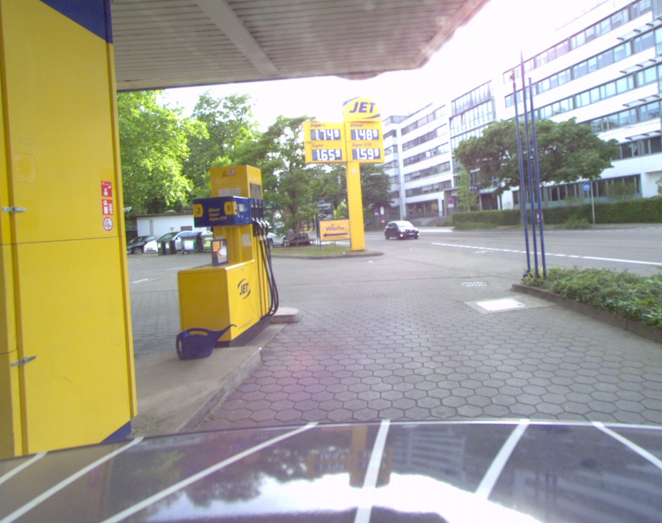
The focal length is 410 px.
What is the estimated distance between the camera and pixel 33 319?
2.39 metres

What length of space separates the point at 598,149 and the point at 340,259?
2218cm

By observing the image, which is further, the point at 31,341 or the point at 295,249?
the point at 295,249

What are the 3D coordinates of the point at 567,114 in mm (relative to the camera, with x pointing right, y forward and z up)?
(25644, 39814, 15743)

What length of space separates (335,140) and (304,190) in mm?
5384

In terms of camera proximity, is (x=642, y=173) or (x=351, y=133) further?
(x=642, y=173)

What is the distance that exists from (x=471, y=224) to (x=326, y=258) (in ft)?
82.2

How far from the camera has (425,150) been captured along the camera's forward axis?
71.0m

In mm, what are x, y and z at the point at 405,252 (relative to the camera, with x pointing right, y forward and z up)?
(4059, 21359, 467)

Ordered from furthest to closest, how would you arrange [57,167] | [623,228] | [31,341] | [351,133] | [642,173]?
[642,173]
[623,228]
[351,133]
[57,167]
[31,341]

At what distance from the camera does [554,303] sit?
6.56 m

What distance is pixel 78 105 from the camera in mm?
2667

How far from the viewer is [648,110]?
31.5 meters

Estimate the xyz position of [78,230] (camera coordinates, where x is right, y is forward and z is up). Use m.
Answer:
(-1.47, 2.68, 0.20)

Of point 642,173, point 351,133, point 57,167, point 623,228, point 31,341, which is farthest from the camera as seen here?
point 642,173

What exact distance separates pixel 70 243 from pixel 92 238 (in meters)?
0.18

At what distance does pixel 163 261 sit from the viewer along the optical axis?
81.1 feet

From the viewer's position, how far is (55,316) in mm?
2511

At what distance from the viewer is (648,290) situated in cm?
532

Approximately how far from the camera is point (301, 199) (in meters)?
24.8

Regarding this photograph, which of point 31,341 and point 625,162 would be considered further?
point 625,162

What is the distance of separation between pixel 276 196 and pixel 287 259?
4766 mm

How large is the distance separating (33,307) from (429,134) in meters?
73.3
